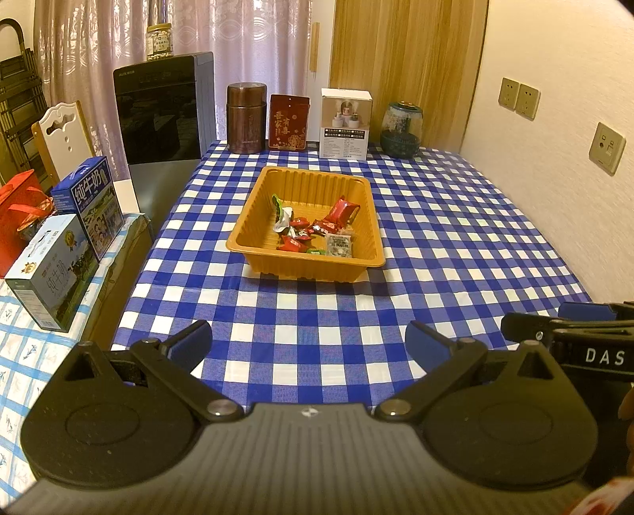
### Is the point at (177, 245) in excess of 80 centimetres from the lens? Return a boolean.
false

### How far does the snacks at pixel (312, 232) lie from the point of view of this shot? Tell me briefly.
I'd say 52.2 centimetres.

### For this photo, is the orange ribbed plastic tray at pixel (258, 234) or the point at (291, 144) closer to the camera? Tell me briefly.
The orange ribbed plastic tray at pixel (258, 234), by the look of it.

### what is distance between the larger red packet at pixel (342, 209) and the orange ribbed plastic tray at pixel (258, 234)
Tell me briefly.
Looks like 16.1 centimetres.

